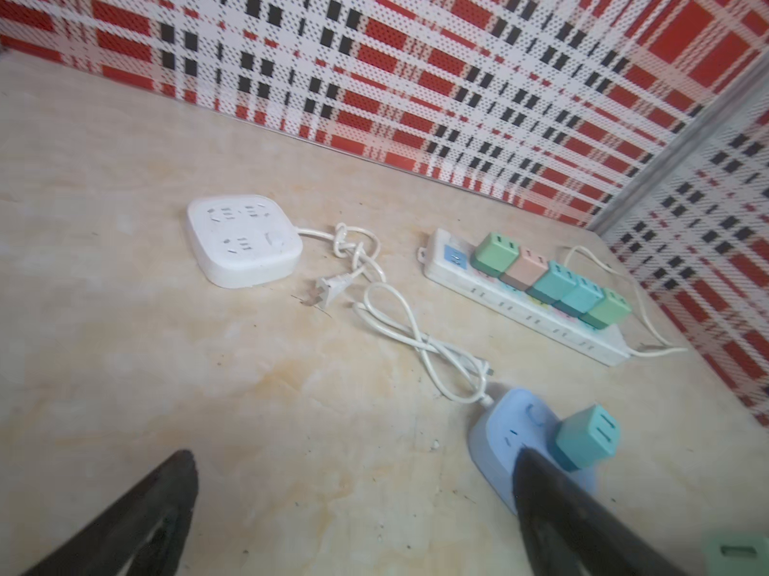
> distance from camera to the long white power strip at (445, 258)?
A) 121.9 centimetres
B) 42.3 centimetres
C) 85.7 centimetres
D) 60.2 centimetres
B) 42.3 centimetres
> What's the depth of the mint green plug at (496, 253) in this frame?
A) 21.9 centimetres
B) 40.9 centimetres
B) 40.9 centimetres
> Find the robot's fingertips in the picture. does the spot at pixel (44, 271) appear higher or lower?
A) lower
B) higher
B) higher
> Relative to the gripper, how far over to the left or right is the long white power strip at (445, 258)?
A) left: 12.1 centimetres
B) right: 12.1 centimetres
B) right: 12.1 centimetres
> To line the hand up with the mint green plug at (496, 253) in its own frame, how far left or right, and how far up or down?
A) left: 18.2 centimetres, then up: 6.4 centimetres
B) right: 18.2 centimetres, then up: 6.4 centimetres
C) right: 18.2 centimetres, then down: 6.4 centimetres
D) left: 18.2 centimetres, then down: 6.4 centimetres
C) right: 18.2 centimetres, then down: 6.4 centimetres
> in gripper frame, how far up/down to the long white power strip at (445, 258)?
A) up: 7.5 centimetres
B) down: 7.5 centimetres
B) down: 7.5 centimetres
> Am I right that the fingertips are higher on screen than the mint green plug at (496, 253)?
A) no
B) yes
A) no
